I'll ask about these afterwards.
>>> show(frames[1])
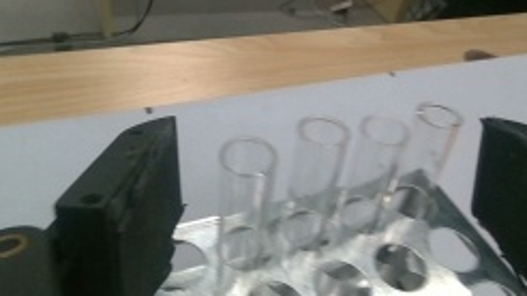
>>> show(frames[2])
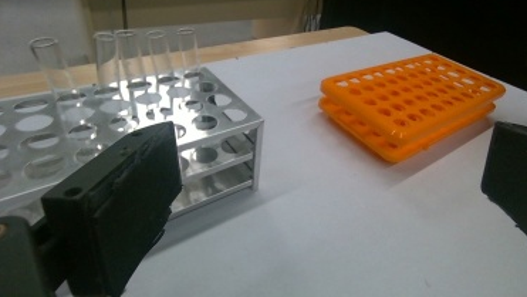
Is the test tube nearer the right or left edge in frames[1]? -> Right.
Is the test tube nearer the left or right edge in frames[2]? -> Left.
